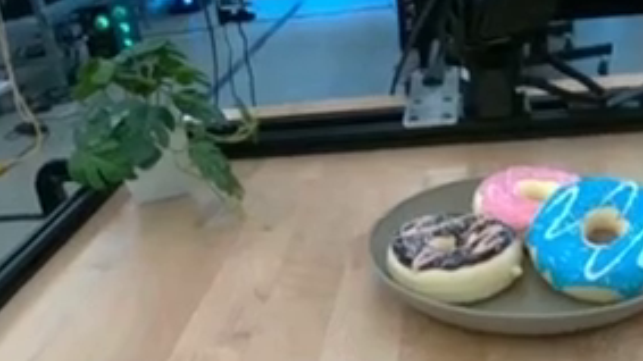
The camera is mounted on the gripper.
**Looking at the white donut at (453, 259), how wide is it? Reply in plain English.**
Probably around 0.08m.

**What depth does the camera see the grey plate at? Reply in plain English.**
0.43m from the camera.

**Let me know the depth of the blue-iced donut at (607, 230). Reply in plain English.**
Estimated at 0.43m.

